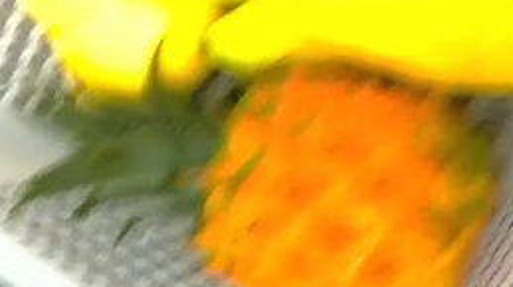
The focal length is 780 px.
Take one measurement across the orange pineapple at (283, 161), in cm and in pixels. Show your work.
Real span: about 8.2 cm
Opposite edges: (225, 276), (329, 71)
Span in pixels = sqrt((329 - 225)^2 + (276 - 71)^2) = 230 px
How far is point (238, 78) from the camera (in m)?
0.318
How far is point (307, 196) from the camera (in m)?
0.253
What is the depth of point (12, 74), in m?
0.350
